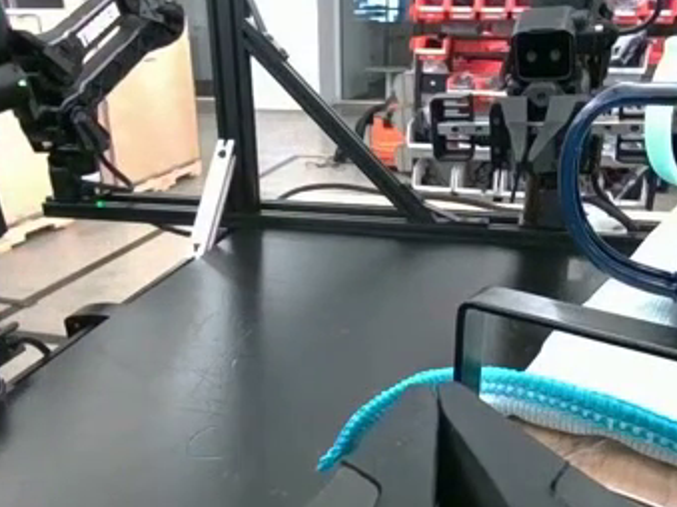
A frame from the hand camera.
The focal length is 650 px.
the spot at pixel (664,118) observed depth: 0.25 m
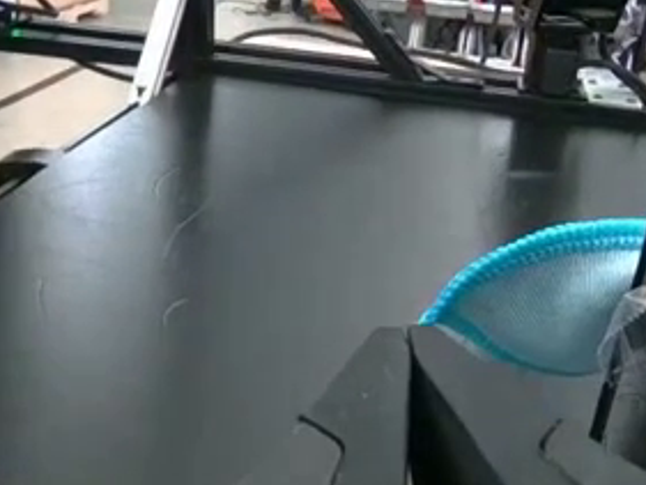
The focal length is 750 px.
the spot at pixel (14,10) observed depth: 0.82 m
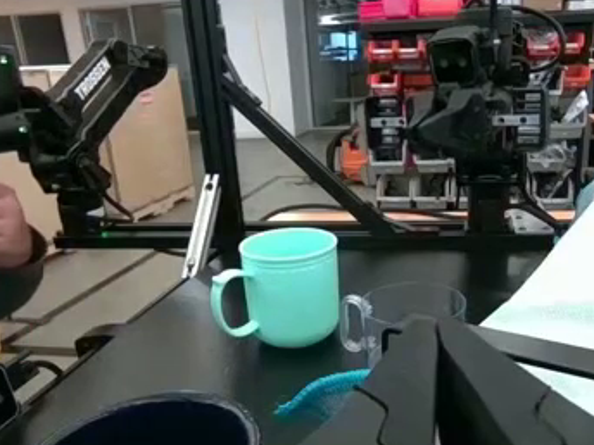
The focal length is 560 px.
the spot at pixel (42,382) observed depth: 0.51 m
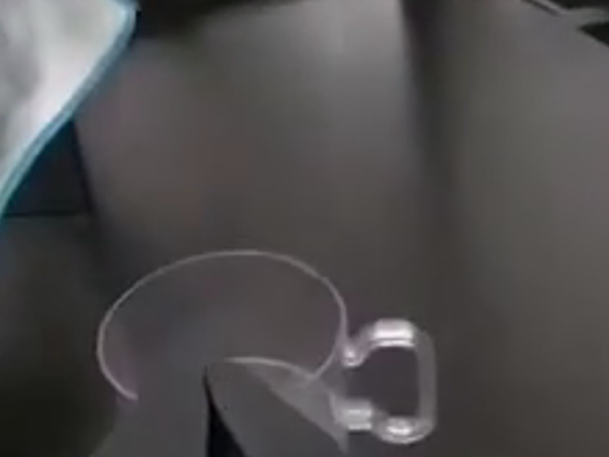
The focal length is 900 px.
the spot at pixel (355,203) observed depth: 0.47 m
